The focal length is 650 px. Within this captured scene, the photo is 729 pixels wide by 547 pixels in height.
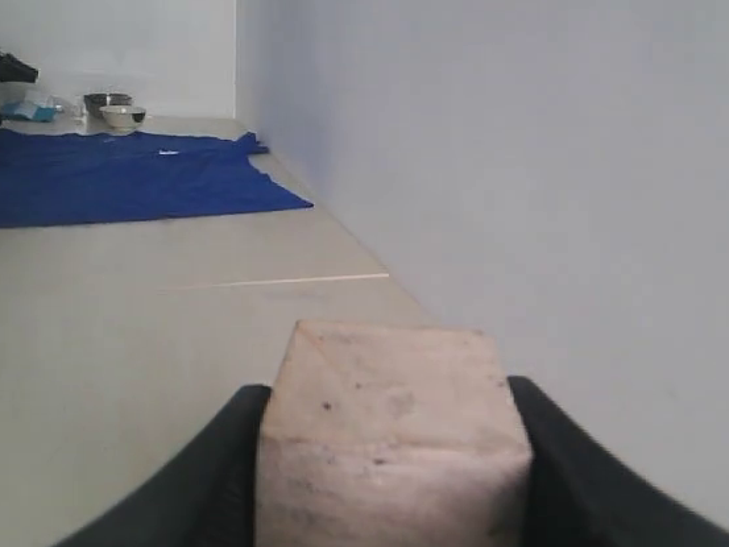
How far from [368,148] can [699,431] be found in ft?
2.235

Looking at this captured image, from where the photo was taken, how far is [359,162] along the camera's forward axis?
106.7 cm

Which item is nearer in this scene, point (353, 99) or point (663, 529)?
point (663, 529)

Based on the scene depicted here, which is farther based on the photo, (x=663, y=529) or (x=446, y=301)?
(x=446, y=301)

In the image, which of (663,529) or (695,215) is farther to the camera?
(695,215)

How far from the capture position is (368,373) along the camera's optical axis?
10.9 cm

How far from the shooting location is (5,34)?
1842mm

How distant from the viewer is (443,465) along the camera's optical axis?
0.089 m

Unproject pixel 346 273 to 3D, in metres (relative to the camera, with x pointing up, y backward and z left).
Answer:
(0.000, -0.966, 0.027)

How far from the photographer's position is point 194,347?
736 mm

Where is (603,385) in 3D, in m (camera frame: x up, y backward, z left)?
(-0.096, -0.559, -0.204)

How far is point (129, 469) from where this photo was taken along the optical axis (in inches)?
21.46

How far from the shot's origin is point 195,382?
0.669 m

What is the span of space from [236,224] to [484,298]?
548 millimetres

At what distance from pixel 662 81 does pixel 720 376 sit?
217 millimetres

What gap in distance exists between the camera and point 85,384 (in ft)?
2.139

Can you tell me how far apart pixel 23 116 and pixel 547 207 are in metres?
1.729
